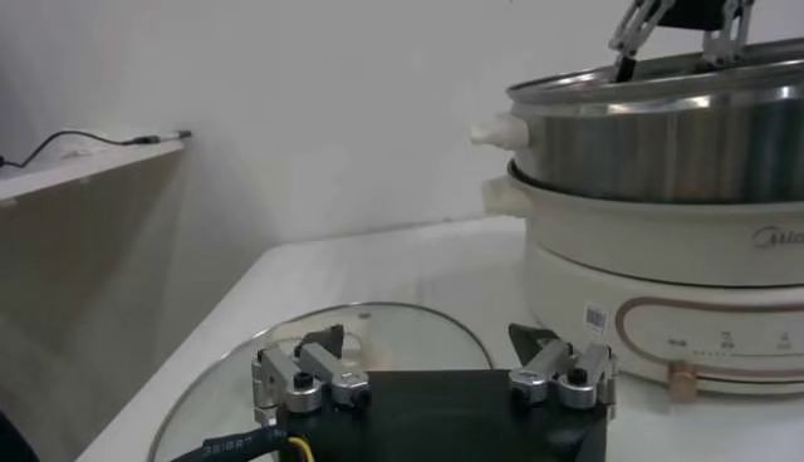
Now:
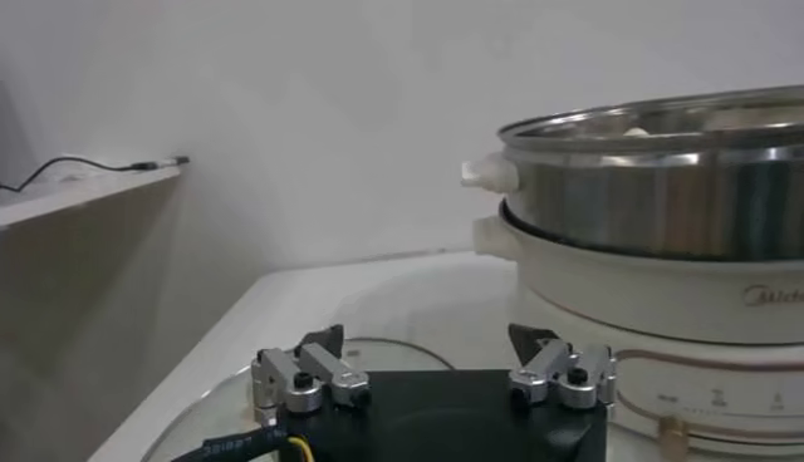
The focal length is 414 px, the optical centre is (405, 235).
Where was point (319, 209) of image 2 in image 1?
[324, 180]
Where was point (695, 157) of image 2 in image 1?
[707, 100]
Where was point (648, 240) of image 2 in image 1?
[660, 186]
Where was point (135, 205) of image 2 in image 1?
[139, 181]
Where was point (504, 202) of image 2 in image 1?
[513, 162]
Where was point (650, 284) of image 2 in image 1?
[660, 231]
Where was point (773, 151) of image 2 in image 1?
[785, 89]
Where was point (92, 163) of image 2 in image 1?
[94, 137]
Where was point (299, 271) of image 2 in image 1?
[306, 243]
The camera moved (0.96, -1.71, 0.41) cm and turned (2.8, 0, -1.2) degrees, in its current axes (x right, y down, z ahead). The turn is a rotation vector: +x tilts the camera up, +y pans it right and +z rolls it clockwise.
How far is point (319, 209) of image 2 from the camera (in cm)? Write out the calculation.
Match in image 1: (324, 180)
Lens distortion: small
Corrected for the turn = (324, 180) rotated by (-2.8, 0, 1.2) degrees = (325, 199)
Disparity in y = 199 - 209 = -10 px
Pixels from centre = 199 - 235 = -36 px
Depth = (focal length × move down - pixels from centre × move ahead) / disparity = (414 × (-1.71) - (-36) × 0.41) / (-10) = (-707.94 - (-14.76)) / (-10) = -693.18 / (-10) = 69.3 cm
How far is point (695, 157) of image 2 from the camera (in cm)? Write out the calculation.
Match in image 1: (707, 100)
Lens distortion: small
Corrected for the turn = (707, 100) rotated by (-2.8, 0, 1.2) degrees = (705, 128)
Disparity in y = 128 - 157 = -29 px
Pixels from centre = 128 - 235 = -107 px
Depth = (focal length × move down - pixels from centre × move ahead) / disparity = (414 × (-1.71) - (-107) × 0.41) / (-29) = (-707.94 - (-43.87)) / (-29) = -664.07 / (-29) = 22.9 cm
